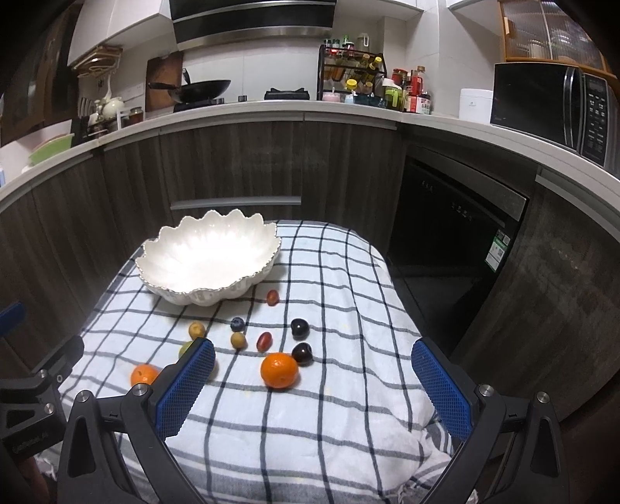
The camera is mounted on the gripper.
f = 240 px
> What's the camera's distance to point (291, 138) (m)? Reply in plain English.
Point (291, 138) appears at a camera distance of 0.778 meters.
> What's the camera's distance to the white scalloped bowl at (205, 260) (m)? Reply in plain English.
The white scalloped bowl at (205, 260) appears at a camera distance of 0.469 meters.
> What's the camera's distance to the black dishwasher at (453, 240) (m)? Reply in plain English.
The black dishwasher at (453, 240) appears at a camera distance of 0.558 meters.
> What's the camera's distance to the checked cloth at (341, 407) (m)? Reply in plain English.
The checked cloth at (341, 407) appears at a camera distance of 0.242 meters.
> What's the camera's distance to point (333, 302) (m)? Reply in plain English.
Point (333, 302) appears at a camera distance of 0.387 meters.
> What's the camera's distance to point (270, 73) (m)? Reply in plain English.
Point (270, 73) appears at a camera distance of 0.991 meters.
